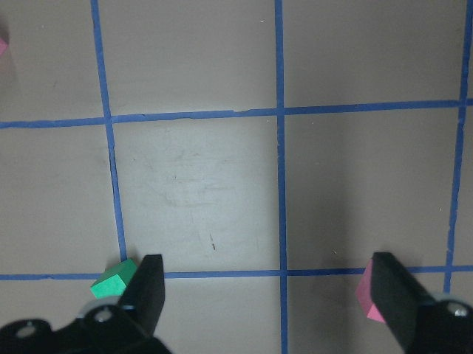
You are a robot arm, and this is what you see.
Q: Imagine looking back at the camera from the far side of the scene. Would the green cube located at (x=112, y=283) be on your left or right compared to the pink cube located at (x=363, y=290)? Answer in JSON.
A: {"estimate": "right"}
Q: If a wipe transition reveals the image starting from the right edge, is the gripper revealed after or before the green cube located at (x=112, y=283)? Answer in JSON.
A: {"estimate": "before"}
